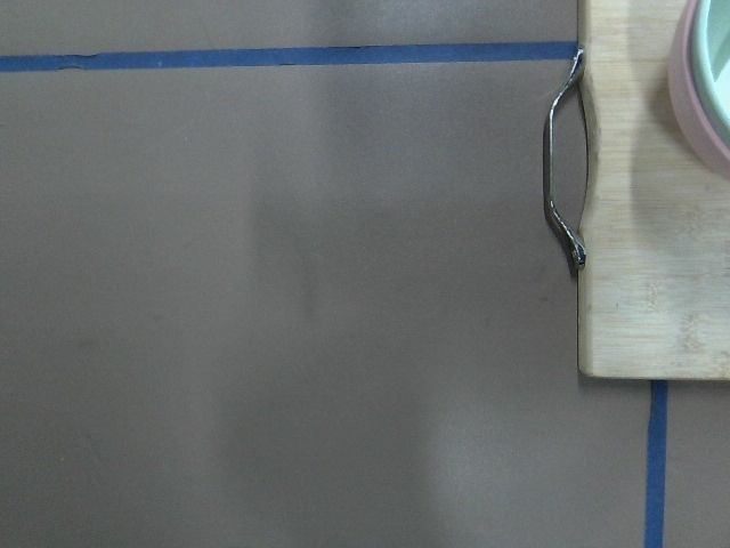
1. Depth reading at the surface at [510, 256]? Tell me briefly.
From the viewpoint of this photo, the surface at [510, 256] is 11.8 inches away.
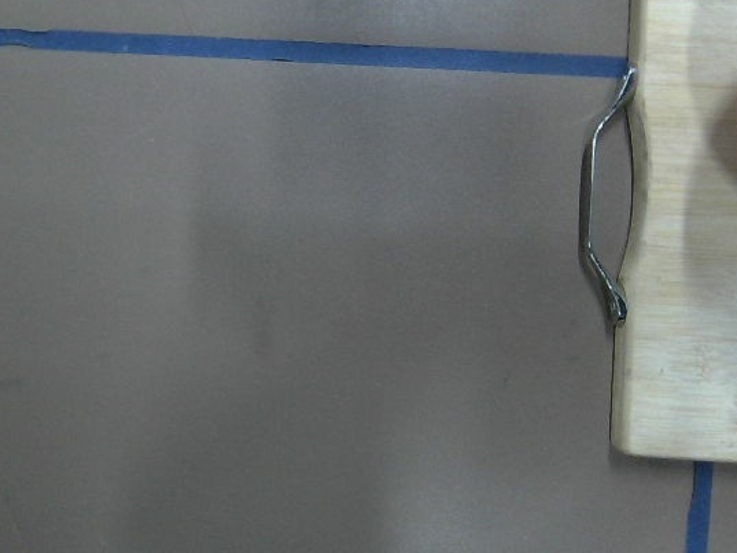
2. Depth reading at the cutting board located at [706, 235]? Tell me briefly.
From the viewpoint of this photo, the cutting board located at [706, 235] is 11.4 inches away.
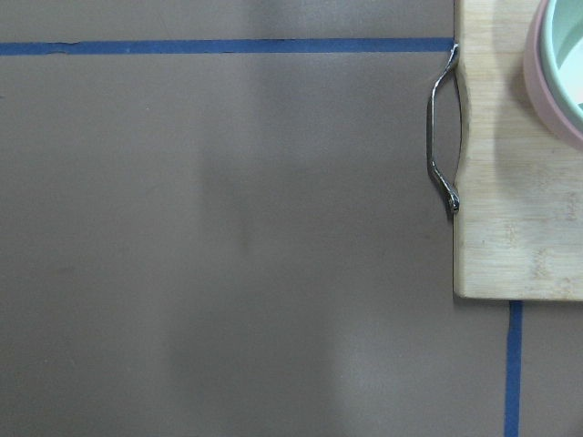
3. Depth reading at the wooden board located at [519, 182]? Tell me briefly.
From the viewpoint of this photo, the wooden board located at [519, 182] is 11.2 inches away.
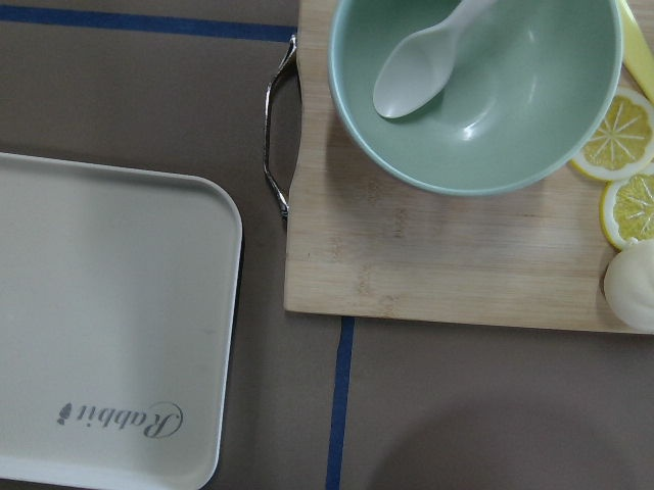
4. Depth reading at the green bowl located at [480, 93]? Tell me briefly.
From the viewpoint of this photo, the green bowl located at [480, 93] is 10.7 inches away.
